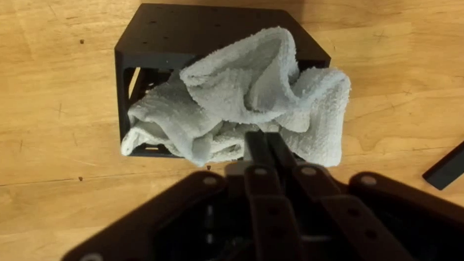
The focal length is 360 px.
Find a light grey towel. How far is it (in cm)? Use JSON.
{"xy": [243, 91], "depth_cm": 20.3}
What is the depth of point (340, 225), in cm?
9.1
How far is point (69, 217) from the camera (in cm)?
46.1
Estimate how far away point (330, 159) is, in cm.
22.1
